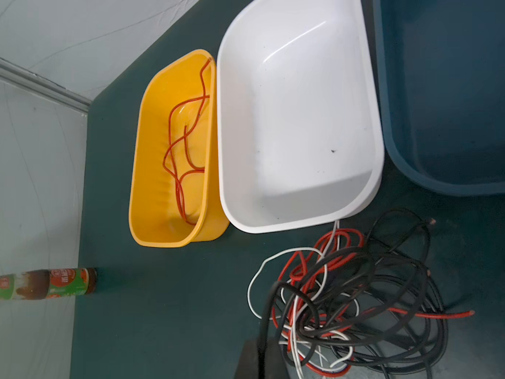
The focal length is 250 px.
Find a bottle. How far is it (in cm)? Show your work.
Location: (38, 284)
Endpoints: (25, 272), (27, 299)
Apparent size = √((27 − 25)² + (299 − 272)²) = 27 px
True size ≈ 4.6 cm
Depth = focal length × true size / apparent size = 250 × 4.6 / 27 = 42.6 cm
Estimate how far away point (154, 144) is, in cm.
40.2
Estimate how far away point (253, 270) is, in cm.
31.0
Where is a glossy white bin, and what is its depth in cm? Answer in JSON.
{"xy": [299, 125], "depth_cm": 29.5}
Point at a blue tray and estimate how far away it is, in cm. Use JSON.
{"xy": [489, 70], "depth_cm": 20.1}
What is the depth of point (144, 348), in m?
0.413
